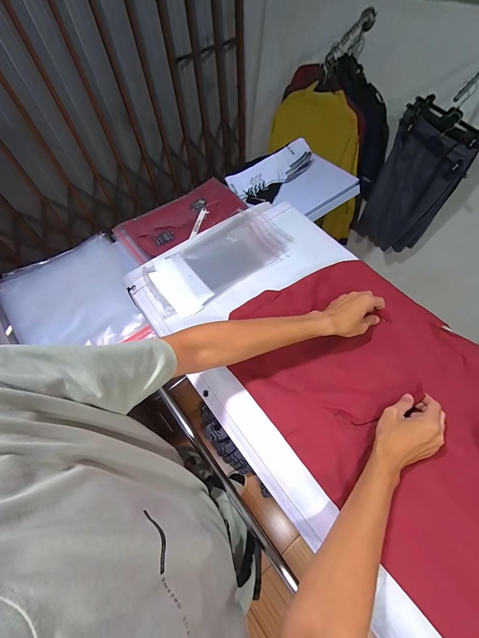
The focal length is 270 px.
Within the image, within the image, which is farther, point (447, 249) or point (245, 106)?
point (245, 106)

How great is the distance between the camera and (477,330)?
1.37 m

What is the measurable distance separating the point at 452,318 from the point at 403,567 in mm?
1469

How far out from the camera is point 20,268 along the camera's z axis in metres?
0.78

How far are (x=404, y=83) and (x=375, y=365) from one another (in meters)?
1.33

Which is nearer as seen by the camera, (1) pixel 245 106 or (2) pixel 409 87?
(2) pixel 409 87

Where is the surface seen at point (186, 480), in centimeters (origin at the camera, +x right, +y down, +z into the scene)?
(-7.7, 24.3, 37.7)

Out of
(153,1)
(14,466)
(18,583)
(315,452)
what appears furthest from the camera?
(153,1)

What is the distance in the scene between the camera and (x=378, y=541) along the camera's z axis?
0.32 meters

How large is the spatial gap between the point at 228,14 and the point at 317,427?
6.064 feet

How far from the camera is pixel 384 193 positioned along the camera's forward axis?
1.23 meters

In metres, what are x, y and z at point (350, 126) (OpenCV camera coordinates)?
(0.436, -0.731, 1.101)

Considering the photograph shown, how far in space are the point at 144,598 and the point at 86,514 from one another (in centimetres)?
7.4

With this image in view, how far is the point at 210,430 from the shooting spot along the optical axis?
4.033 ft

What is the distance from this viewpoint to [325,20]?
121.3 centimetres

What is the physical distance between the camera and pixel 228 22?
139.9 centimetres

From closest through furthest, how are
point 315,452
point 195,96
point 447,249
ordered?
point 315,452 → point 447,249 → point 195,96

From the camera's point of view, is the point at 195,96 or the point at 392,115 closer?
the point at 392,115

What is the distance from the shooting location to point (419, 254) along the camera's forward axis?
1438mm

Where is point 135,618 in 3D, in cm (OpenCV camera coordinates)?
(-6.9, 20.0, 16.1)

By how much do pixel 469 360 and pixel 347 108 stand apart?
43.26 inches

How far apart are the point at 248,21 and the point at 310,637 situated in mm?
1997

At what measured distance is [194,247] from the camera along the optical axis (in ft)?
2.27
